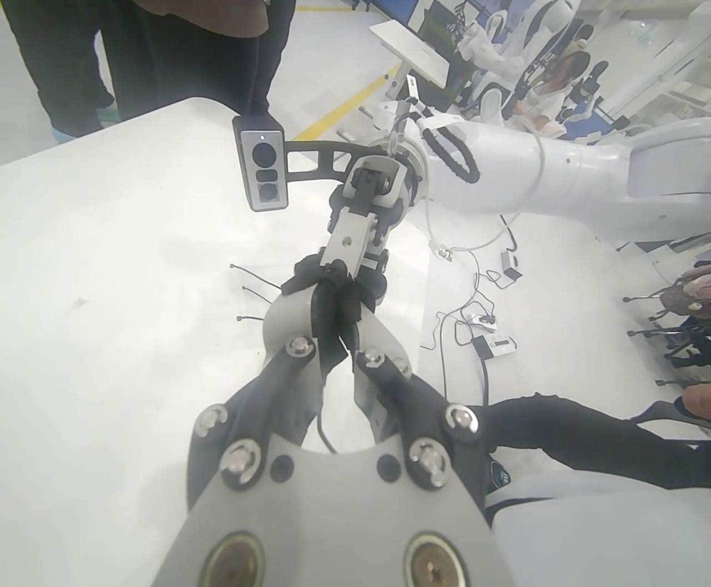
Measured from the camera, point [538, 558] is 9.2in away.
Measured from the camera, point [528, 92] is 81.0in away.
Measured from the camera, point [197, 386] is 10.6in away.
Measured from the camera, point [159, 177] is 14.8in away.
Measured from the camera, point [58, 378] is 9.0in away.
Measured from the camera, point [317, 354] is 3.7in away.
